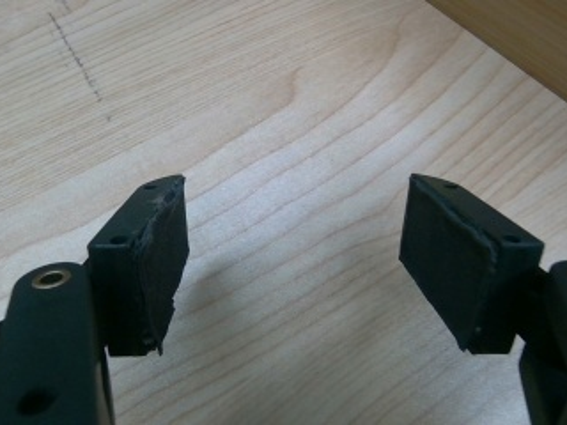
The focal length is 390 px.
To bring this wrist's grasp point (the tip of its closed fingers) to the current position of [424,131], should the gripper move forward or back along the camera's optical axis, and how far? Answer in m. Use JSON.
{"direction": "forward", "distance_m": 0.026}

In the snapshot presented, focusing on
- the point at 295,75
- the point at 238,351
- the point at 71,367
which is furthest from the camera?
the point at 295,75

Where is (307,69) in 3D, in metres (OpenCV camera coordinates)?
(0.009, -0.056, 0.151)

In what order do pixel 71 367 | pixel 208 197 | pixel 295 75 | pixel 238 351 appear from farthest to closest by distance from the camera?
pixel 295 75
pixel 208 197
pixel 238 351
pixel 71 367

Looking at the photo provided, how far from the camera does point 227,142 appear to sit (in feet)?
0.44

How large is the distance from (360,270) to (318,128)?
0.05 m

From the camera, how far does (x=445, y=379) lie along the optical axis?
0.331 ft

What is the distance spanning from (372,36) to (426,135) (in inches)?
2.09

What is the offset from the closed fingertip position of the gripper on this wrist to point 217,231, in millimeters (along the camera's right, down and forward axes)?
(-27, 4, 8)

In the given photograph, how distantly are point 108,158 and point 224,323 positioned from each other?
0.233 ft

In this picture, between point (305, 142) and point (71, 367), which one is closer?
point (71, 367)

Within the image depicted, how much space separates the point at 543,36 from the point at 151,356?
166 mm

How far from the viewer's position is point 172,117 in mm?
140

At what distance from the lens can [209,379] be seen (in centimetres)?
10.0

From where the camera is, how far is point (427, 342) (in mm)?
105

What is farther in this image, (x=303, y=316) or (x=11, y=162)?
(x=11, y=162)

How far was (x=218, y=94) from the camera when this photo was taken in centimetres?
14.5

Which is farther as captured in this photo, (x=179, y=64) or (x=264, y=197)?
(x=179, y=64)

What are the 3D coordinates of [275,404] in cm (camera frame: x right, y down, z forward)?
(-0.2, 4.9, 9.8)

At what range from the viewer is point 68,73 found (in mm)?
150

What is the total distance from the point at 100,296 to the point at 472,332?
7.0 centimetres

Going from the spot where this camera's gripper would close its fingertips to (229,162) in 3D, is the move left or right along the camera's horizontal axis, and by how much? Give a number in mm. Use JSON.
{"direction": "left", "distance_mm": 24}

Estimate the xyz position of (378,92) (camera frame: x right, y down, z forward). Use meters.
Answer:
(0.036, -0.045, 0.146)

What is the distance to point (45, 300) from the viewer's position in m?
0.06

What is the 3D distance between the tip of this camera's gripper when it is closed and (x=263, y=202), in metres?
0.02

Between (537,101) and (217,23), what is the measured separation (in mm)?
130

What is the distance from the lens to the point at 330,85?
0.15 metres
